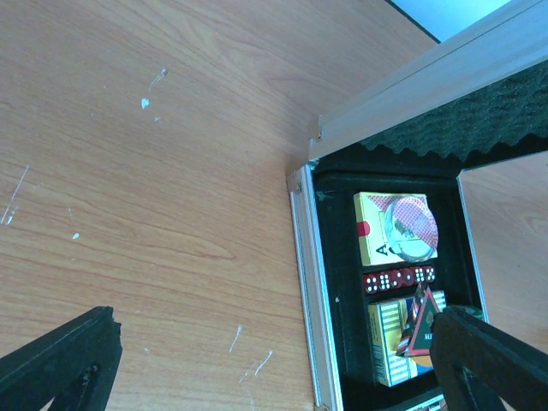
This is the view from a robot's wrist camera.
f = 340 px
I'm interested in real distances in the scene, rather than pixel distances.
The distance from the spot at [207, 85] to the spot at [431, 309] is 27.1 centimeters.
The range from the camera to the spot at [110, 26] is 24.9 centimeters.
The spot at [361, 132] sits 22.0 centimeters from the camera.
Relative to the camera, the spot at [469, 40] sits at a depth of 16.5 centimeters.
From the lens, the spot at [207, 85] is about 27.9 centimeters away.
The spot at [431, 309] sits 29.0 centimeters from the camera.
In this image, the depth of the spot at [385, 217] is roughly 30.7 centimeters.
